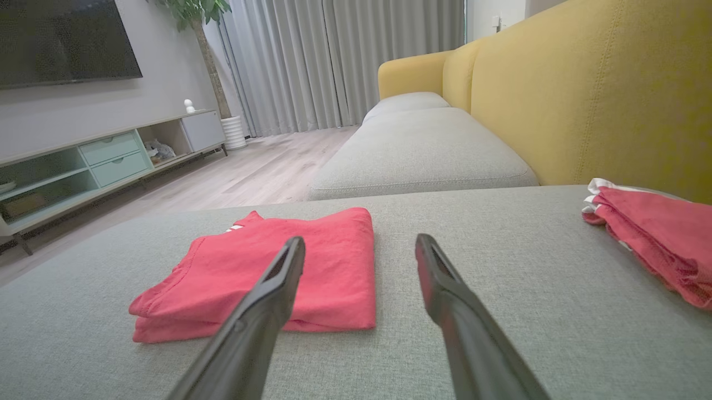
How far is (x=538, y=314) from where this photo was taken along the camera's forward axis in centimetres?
20.8

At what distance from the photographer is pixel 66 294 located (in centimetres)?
33.2

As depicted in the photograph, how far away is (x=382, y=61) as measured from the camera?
3201 mm

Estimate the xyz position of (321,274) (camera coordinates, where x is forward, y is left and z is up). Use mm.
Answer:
(245, 31, -47)

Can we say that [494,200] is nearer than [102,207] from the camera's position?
Yes

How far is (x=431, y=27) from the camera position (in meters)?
2.960

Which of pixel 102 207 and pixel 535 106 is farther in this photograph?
pixel 102 207

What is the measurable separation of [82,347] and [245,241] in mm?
180

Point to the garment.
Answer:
(267, 266)

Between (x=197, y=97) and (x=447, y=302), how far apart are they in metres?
3.658

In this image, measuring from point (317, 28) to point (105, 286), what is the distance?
3671 mm

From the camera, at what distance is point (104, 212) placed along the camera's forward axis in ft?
6.019

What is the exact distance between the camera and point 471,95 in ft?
4.519

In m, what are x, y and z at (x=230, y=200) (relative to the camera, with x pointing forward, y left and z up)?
(1.668, 0.769, 0.134)

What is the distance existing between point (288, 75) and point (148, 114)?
1706 mm

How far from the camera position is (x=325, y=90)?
11.371 feet

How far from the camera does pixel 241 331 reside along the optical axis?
67mm

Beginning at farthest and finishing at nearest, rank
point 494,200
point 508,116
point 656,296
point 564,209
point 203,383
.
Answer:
point 508,116 → point 494,200 → point 564,209 → point 656,296 → point 203,383
